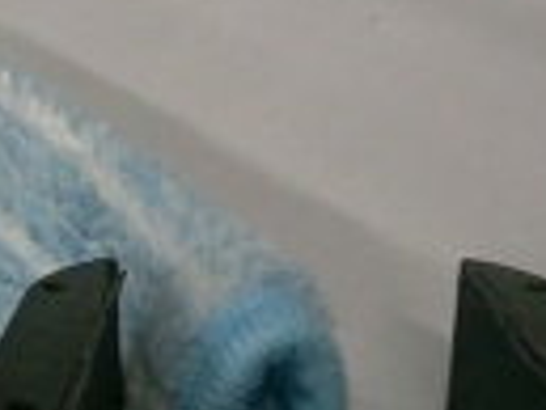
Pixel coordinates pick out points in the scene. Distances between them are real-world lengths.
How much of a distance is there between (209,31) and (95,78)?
0.021m

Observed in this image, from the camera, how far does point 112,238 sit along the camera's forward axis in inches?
3.88

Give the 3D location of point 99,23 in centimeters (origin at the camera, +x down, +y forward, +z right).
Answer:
(-3.2, 16.6, -3.1)

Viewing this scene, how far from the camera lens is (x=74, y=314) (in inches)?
3.20

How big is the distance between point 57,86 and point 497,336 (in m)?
0.101

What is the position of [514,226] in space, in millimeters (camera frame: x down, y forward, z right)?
(3, 128, 32)

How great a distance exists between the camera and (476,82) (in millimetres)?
142

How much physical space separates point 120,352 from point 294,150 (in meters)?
0.059

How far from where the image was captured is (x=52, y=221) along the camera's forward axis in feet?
0.340

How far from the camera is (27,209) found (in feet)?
0.350

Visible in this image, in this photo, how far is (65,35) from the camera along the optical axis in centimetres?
16.6

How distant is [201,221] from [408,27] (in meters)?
0.069

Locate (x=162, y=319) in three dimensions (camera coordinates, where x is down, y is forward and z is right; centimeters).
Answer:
(1.1, 9.0, -1.1)

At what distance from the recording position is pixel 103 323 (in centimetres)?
8.1

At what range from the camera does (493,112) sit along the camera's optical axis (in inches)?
5.46

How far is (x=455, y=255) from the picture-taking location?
12.7 centimetres
